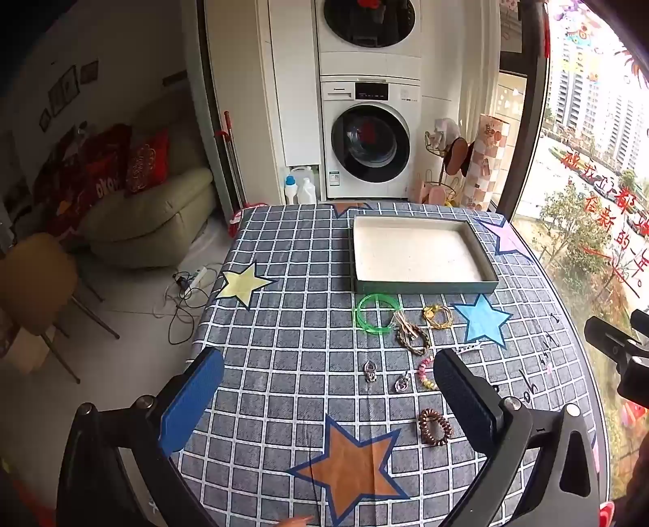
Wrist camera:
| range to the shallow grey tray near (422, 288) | 431 mm |
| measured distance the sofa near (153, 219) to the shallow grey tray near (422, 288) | 1154 mm |
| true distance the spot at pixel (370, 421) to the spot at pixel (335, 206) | 532 mm |
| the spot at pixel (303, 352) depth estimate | 379 mm |
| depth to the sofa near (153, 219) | 952 mm |
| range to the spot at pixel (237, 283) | 485 mm |
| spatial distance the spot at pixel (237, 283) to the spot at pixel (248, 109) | 993 mm |
